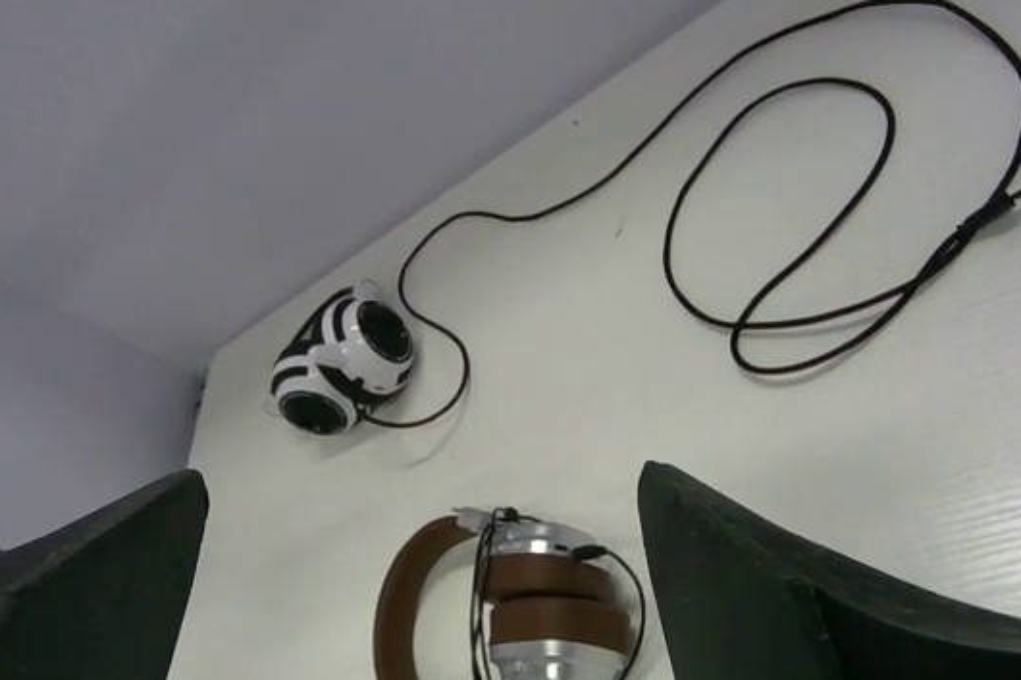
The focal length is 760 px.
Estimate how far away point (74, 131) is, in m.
0.778
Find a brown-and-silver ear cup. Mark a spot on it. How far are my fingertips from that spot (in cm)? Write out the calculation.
Where the fingertips would meet: at (419, 487), depth ≈ 14.9 cm
Brown-and-silver ear cup: at (555, 648), depth ≈ 40.8 cm
Ahead = object depth − fingertip depth = 40.8 − 14.9 = 25.9 cm
Right of the fingertips ≈ 6.4 cm
Down from the fingertips ≈ 12.0 cm
Straight-line distance = √(ahead² + right² + down²) = √(25.9² + 6.4² + 12.0²) = 29.3 cm
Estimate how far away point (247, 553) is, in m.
0.789
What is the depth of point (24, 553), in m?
0.100
